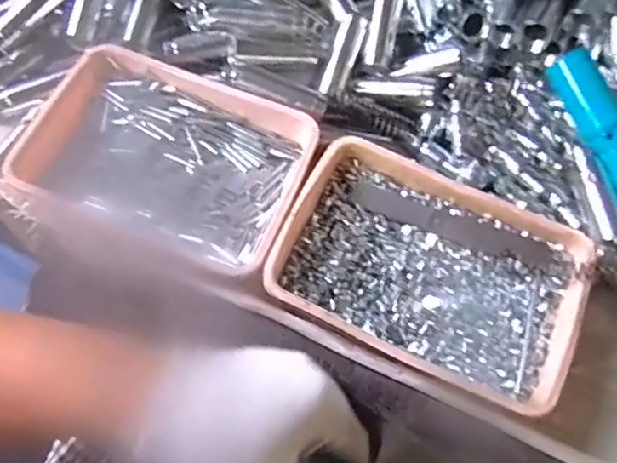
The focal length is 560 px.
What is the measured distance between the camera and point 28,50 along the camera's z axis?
46.6cm

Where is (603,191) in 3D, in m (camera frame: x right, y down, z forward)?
(0.202, -0.028, 0.392)

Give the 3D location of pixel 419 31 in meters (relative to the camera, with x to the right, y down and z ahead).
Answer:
(0.094, -0.170, 0.479)

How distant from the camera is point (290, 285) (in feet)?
1.282

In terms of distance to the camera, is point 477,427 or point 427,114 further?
point 427,114

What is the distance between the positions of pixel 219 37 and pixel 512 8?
0.234 meters

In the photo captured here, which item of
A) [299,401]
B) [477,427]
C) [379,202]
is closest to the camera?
[299,401]

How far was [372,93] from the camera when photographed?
0.461 metres

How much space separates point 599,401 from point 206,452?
28.3 cm

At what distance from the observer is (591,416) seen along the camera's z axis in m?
0.388

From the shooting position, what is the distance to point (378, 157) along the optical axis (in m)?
0.424

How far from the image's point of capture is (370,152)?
42.4 cm

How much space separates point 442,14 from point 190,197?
0.258 m

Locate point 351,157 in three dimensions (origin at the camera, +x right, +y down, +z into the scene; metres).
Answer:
(0.032, -0.056, 0.426)

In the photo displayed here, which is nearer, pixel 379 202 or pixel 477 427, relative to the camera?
pixel 477 427

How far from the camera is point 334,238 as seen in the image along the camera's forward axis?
40.8 cm

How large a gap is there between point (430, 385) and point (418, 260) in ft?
0.288

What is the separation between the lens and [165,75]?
17.57 inches

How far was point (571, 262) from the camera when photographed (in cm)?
40.0

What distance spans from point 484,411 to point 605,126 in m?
0.211

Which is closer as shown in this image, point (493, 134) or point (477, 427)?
point (477, 427)

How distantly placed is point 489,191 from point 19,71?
391 millimetres

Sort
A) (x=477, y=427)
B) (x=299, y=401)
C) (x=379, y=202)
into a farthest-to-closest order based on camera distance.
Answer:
(x=379, y=202)
(x=477, y=427)
(x=299, y=401)
